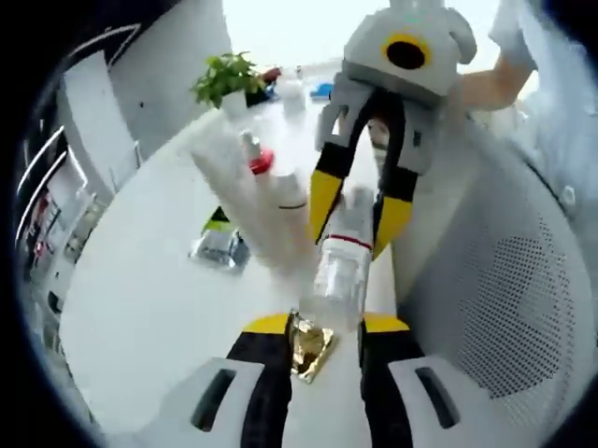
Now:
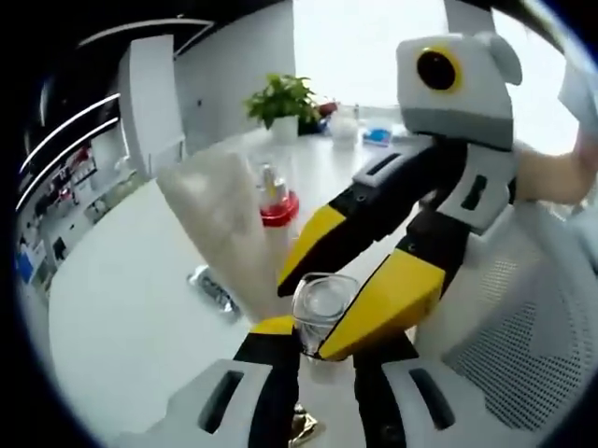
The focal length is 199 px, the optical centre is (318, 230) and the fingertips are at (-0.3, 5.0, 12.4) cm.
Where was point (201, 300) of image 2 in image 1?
[205, 267]
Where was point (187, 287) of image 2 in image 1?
[189, 261]
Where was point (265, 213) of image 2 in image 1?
[251, 164]
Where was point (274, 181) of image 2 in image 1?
[252, 141]
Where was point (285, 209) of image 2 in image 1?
[263, 160]
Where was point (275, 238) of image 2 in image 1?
[262, 182]
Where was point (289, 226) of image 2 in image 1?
[269, 172]
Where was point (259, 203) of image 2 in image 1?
[246, 158]
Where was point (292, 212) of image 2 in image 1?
[269, 162]
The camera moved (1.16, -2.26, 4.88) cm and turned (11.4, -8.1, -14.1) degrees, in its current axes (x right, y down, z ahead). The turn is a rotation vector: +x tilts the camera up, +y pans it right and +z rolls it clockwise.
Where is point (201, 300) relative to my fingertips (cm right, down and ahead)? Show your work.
Match in image 1: (205, 267)
Lens distortion: too large to triangulate
Estimated depth ~ 21.9 cm
Right of the camera ~ -15.6 cm
Down from the camera ~ 9.3 cm
Offset = (right, down, depth) - fingertips = (-15.6, 9.3, 21.9) - (-0.3, 5.0, 12.4) = (-15.3, 4.3, 9.5) cm
If I closed now, would that point be between the fingertips? no
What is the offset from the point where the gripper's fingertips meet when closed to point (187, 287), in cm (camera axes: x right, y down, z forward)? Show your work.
Match in image 1: (189, 261)
Lens distortion: too large to triangulate
Estimated depth ~ 23.5 cm
Right of the camera ~ -19.2 cm
Down from the camera ~ 8.3 cm
Offset = (right, down, depth) - fingertips = (-19.2, 8.3, 23.5) - (-0.3, 5.0, 12.4) = (-18.9, 3.3, 11.1) cm
If I closed now, would that point be between the fingertips? no
